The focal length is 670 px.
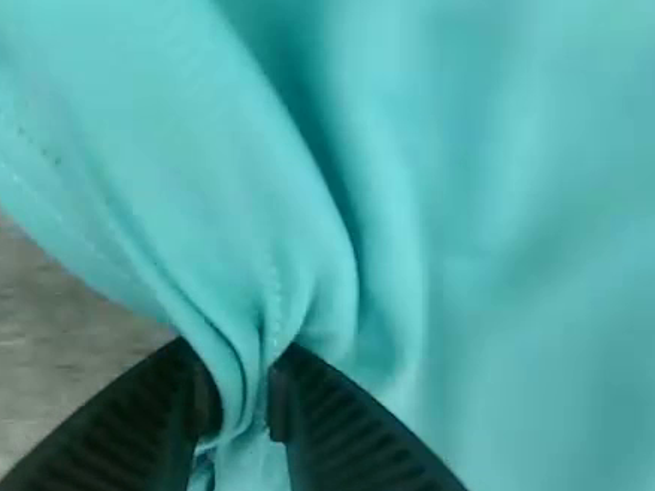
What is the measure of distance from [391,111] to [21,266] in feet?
0.27

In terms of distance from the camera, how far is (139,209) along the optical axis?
0.395 ft

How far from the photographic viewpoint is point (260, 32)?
113mm

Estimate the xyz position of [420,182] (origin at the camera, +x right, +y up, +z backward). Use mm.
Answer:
(17, 12, -128)

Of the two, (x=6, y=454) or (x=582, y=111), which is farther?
(x=6, y=454)

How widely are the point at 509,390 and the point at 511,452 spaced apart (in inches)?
0.68

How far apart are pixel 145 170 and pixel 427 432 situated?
86mm

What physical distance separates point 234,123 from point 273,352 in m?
0.04

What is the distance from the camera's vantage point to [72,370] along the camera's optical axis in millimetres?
148

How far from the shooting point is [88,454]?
9.2 cm

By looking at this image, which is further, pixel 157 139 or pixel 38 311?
pixel 38 311

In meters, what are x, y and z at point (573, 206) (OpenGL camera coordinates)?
(0.047, 0.007, -0.132)

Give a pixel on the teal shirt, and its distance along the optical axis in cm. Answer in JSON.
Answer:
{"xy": [470, 179], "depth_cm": 12.9}

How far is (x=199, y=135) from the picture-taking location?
11.6 cm

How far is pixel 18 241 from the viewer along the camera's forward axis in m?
0.13

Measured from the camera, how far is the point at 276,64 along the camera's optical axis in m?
0.12

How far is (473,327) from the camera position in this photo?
0.468 ft
